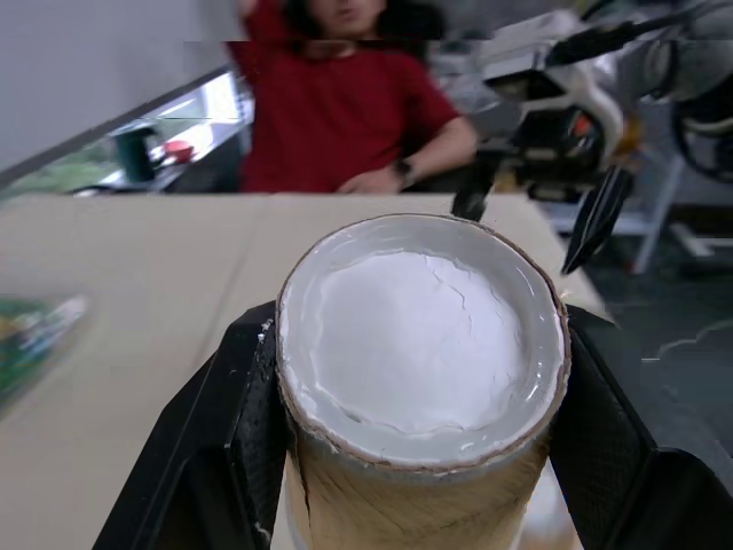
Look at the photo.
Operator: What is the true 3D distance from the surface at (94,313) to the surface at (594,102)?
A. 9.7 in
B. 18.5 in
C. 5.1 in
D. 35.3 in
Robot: B.
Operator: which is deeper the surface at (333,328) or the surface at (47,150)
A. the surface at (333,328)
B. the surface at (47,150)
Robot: B.
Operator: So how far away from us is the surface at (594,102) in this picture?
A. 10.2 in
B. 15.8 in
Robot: A.
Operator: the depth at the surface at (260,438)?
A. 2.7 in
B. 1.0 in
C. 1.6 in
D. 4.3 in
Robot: A.
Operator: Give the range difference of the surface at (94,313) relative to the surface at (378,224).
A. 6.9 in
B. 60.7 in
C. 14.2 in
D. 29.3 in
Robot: C.
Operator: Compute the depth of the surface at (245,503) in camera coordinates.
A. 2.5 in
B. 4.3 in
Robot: A.
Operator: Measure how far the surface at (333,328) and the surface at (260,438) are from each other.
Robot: 0.8 in
